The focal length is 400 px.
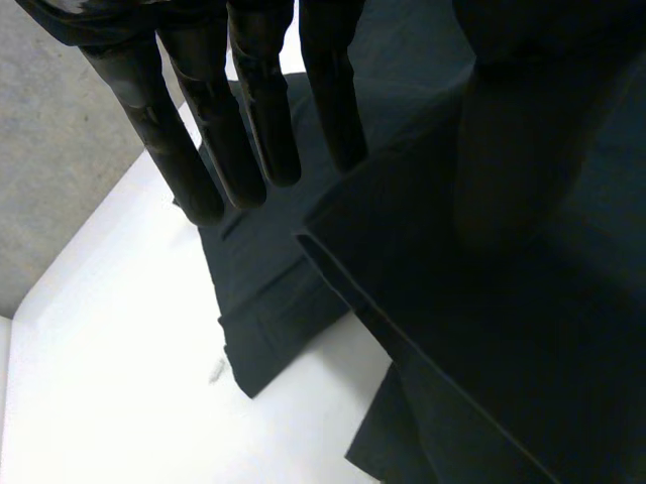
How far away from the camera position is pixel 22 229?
66.2cm

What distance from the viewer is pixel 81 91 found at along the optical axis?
2.118 feet

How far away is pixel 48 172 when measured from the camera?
2.155 feet

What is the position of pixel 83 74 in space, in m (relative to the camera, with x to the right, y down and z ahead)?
(-0.393, -0.280, 0.640)

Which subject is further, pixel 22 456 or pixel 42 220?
pixel 42 220

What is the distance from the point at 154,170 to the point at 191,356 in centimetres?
40.1

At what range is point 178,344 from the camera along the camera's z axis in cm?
33.1

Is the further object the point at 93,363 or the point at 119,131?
the point at 119,131

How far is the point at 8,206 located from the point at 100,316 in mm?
347

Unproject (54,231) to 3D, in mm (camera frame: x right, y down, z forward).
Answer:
(-473, -24, 688)

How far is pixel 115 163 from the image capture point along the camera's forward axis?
70.8 centimetres

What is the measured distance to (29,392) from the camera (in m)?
0.465

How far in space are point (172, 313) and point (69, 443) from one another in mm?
148

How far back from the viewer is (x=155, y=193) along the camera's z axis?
0.561 m

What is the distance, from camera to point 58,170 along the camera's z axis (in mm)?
663

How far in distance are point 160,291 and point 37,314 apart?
343 millimetres

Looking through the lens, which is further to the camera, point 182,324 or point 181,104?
point 181,104

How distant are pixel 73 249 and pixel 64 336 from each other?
22.4 centimetres

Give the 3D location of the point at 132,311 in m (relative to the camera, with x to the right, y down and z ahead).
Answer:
(-0.201, 0.069, 0.414)

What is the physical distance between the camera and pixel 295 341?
0.251 m

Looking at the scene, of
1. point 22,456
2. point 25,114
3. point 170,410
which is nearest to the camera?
point 170,410

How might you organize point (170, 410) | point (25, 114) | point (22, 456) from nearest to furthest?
point (170, 410), point (22, 456), point (25, 114)

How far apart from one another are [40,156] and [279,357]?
2.050 feet
